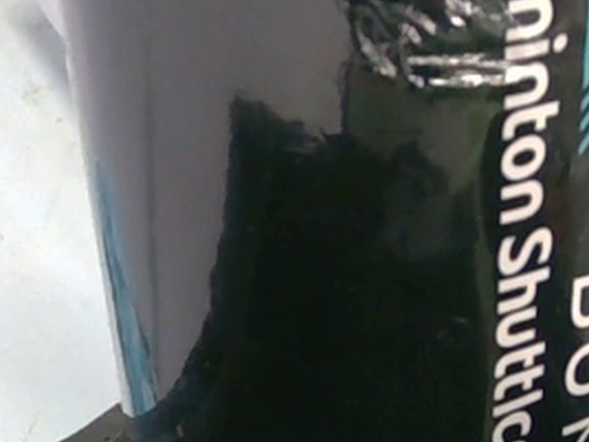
Find a glossy black tube and give the pixel. Answer 'None' if you can't see it. -> (361,80)
